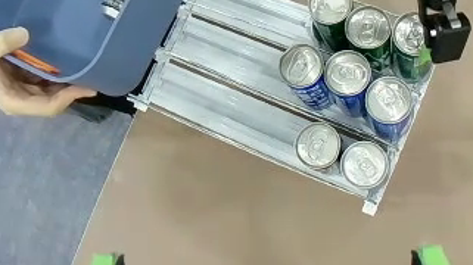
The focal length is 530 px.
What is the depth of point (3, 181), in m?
1.843
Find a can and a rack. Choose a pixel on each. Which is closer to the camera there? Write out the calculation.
Can: at (348, 72), depth ≈ 57.0 cm
Rack: at (214, 80), depth ≈ 75.4 cm
Depths: 57.0 < 75.4
Answer: can
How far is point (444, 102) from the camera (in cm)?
68.0
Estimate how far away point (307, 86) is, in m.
0.582
